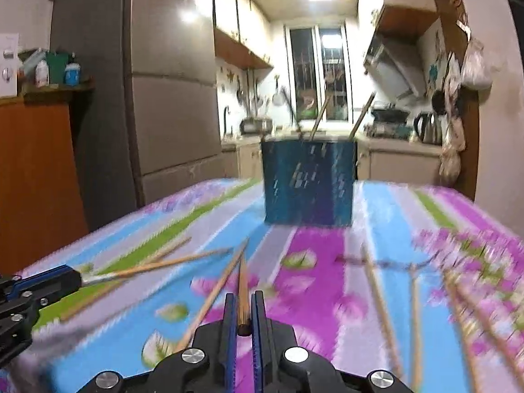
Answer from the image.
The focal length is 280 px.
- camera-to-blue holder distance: 16.2in
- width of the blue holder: 5.7in
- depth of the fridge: 27.9in
